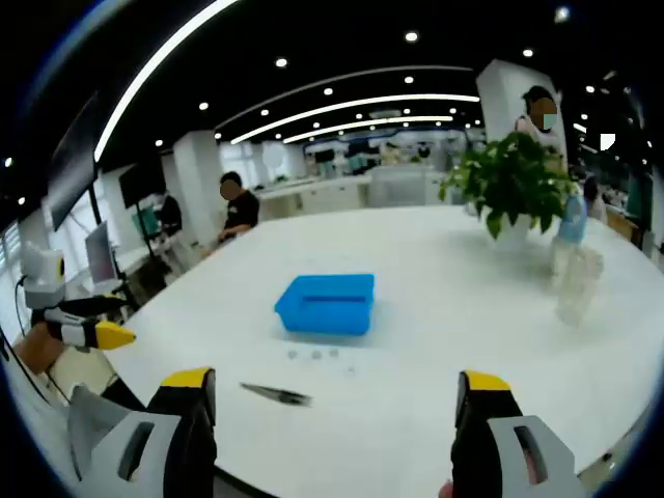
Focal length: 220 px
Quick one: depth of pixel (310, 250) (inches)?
About 29.7 in.
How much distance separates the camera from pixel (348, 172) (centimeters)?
506.8 cm, roughly.
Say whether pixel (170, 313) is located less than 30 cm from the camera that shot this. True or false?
False
